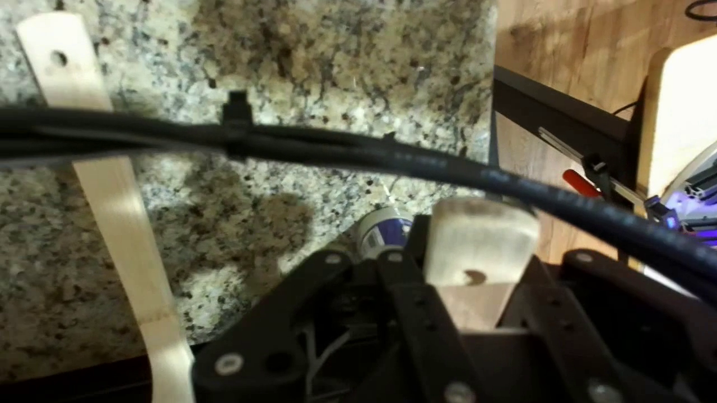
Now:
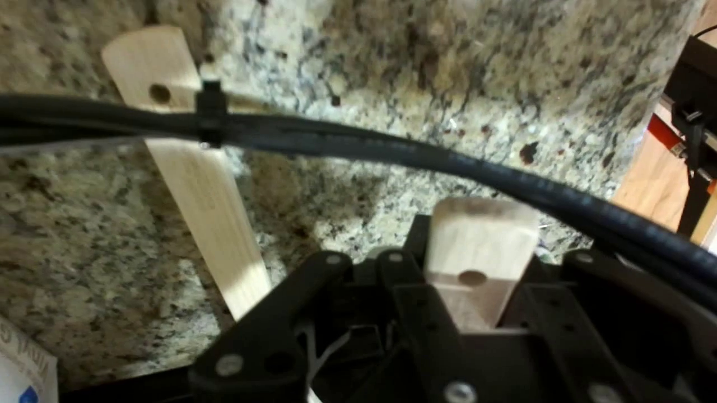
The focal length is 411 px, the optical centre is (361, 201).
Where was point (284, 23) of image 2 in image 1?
[163, 17]
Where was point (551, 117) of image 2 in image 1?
[400, 110]
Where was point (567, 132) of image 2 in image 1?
[417, 124]
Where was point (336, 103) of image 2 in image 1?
[212, 85]
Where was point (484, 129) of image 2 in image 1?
[344, 116]
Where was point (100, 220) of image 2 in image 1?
[10, 184]
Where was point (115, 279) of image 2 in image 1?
[20, 251]
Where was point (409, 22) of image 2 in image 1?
[262, 22]
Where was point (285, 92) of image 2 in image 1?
[169, 73]
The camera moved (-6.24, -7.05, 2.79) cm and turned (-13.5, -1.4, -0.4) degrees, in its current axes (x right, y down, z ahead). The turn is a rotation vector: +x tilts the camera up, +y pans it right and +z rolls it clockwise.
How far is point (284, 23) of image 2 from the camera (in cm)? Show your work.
In image 1: (163, 17)
Lens distortion: small
With the camera's turn undone = (163, 17) rotated by (13.5, 1.4, 0.4) degrees = (148, -114)
Parallax in y = -114 − 23 = -137 px
Pixels from centre = -114 − 201 = -315 px
Depth = (focal length × move down − pixels from centre × move ahead) / parallax = (411 × (-7.05) − (-315) × 2.79) / (-137) = (-2897.55 − (-878.85)) / (-137) = -2018.7 / (-137) = 14.7 cm
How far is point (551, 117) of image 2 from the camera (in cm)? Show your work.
In image 1: (400, 110)
Lens distortion: small
With the camera's turn undone = (400, 110) rotated by (13.5, 1.4, 0.4) degrees = (415, 1)
Parallax in x = 415 − 551 = -136 px
Pixels from centre = 415 − 361 = 54 px
Depth = (focal length × move right − pixels from centre × move ahead) / parallax = (411 × (-6.24) − 54 × 2.79) / (-136) = (-2564.64 − 150.66) / (-136) = -2715.3 / (-136) = 20.0 cm
